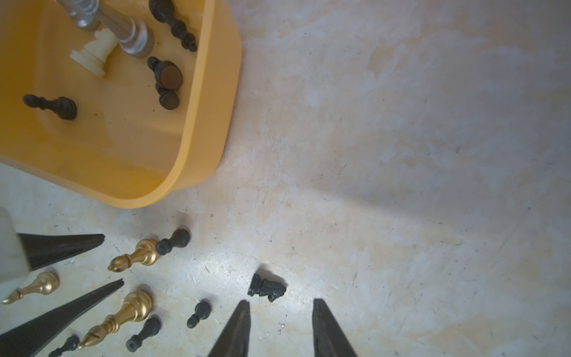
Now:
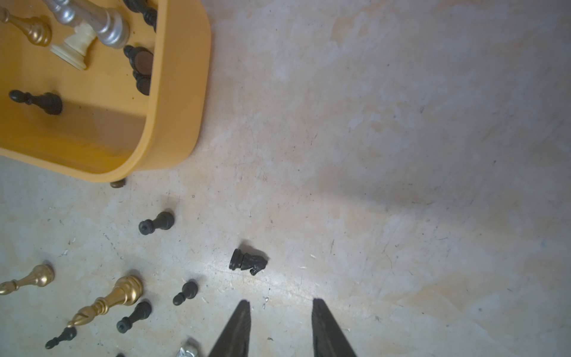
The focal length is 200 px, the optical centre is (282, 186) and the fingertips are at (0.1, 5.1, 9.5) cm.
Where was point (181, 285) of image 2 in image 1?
[193, 304]
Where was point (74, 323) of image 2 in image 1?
[85, 344]
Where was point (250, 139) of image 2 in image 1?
[275, 163]
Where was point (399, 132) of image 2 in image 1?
[432, 170]
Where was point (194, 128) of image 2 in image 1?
[219, 149]
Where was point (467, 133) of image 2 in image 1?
[503, 177]
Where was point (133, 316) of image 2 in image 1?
[142, 333]
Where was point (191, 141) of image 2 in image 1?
[215, 162]
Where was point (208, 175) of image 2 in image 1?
[229, 195]
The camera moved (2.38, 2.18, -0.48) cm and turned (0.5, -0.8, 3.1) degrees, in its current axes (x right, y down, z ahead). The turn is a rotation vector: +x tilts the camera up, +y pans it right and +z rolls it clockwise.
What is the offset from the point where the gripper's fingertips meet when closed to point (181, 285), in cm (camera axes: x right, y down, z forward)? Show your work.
Match in image 1: (193, 304)
Lens distortion: small
With the camera's turn undone = (193, 304) rotated by (-0.5, 0.8, -3.1) degrees = (202, 310)
Disparity in y = 310 - 285 = 25 px
Pixels from centre = 310 - 186 = 124 px
Depth = (focal length × move down - pixels from centre × move ahead) / disparity = (200 × 2.18 - 124 × (-0.48)) / 25 = (436 - (-59.52)) / 25 = 495.52 / 25 = 19.8 cm
Right of the camera ≈ -10.0 cm
Down from the camera ≈ 9.1 cm
From the fingertips = (right, down, depth) - fingertips = (-10.0, 9.1, 19.8) - (0.1, 5.1, 9.5) = (-10.1, 4.0, 10.3) cm
Between the fingers? no
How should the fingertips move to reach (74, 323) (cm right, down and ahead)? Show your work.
Match in image 1: (85, 344)
Lens distortion: small
With the camera's turn undone = (85, 344) rotated by (-0.5, 0.8, -3.1) degrees = (98, 355)
Disparity in y = 355 - 323 = 32 px
Pixels from centre = 355 - 186 = 169 px
Depth = (focal length × move down - pixels from centre × move ahead) / disparity = (200 × 2.18 - 169 × (-0.48)) / 32 = (436 - (-81.12)) / 32 = 517.12 / 32 = 16.2 cm
Right of the camera ≈ -16.9 cm
Down from the camera ≈ 10.3 cm
From the fingertips = (right, down, depth) - fingertips = (-16.9, 10.3, 16.2) - (0.1, 5.1, 9.5) = (-17.0, 5.2, 6.7) cm
Between the fingers? no
